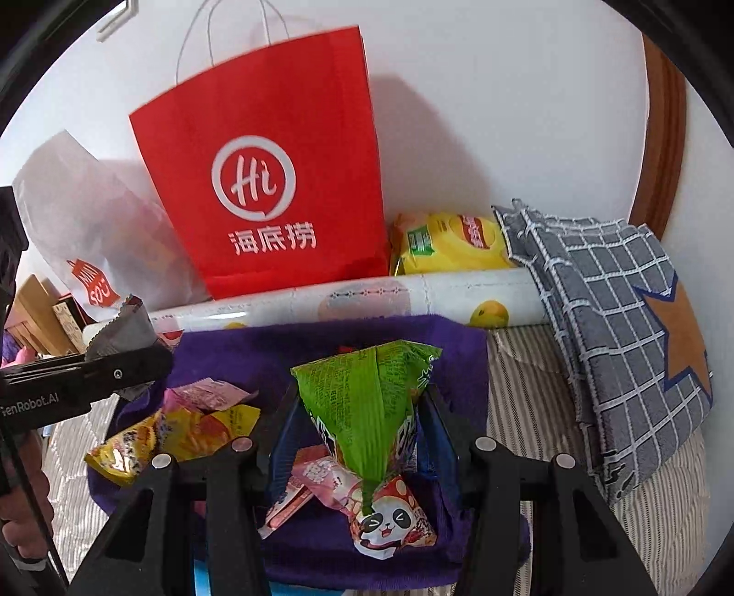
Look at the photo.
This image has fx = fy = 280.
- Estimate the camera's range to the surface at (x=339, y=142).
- In this image, the depth of the surface at (x=339, y=142) is roughly 18.7 cm.
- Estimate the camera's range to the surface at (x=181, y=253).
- The surface at (x=181, y=253) sits 30.9 cm from the camera.
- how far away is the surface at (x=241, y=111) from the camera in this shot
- The surface at (x=241, y=111) is at a depth of 16.5 cm.
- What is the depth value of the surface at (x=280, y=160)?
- The distance between the lens and the surface at (x=280, y=160) is 20.1 cm.
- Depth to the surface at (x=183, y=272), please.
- In this image, the depth of the surface at (x=183, y=272) is roughly 31.4 cm.
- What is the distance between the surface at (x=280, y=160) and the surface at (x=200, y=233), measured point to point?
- The estimated distance from the surface at (x=200, y=233) to the surface at (x=280, y=160) is 12.5 cm.
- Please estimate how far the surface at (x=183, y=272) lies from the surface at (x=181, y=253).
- The surface at (x=183, y=272) and the surface at (x=181, y=253) sit about 2.5 cm from each other.
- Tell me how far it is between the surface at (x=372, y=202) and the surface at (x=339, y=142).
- The estimated distance from the surface at (x=339, y=142) to the surface at (x=372, y=202) is 6.1 cm.
